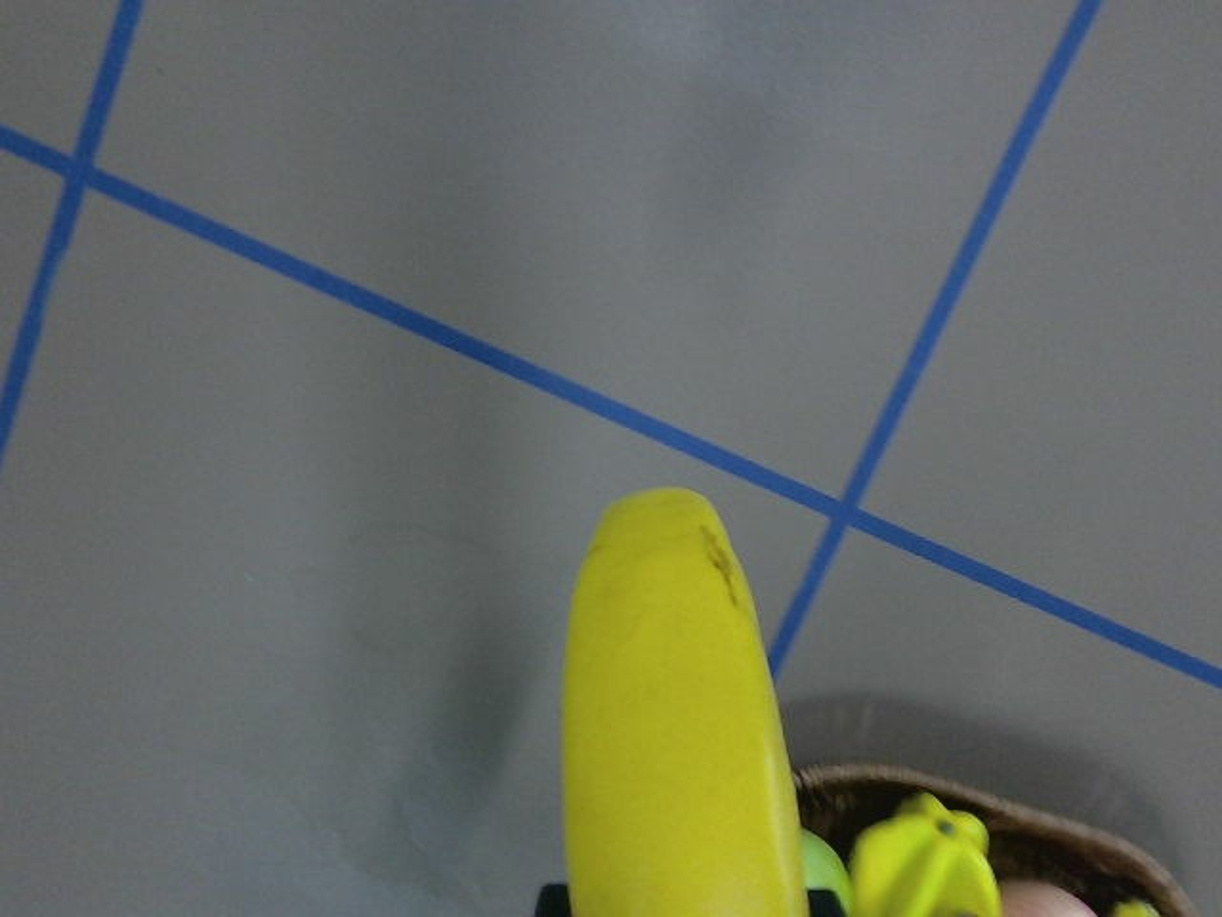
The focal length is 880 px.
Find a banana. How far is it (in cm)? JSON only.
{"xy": [680, 803], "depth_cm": 15.3}
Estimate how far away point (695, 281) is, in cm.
43.1
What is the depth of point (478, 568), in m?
0.454
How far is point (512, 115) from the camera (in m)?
0.414
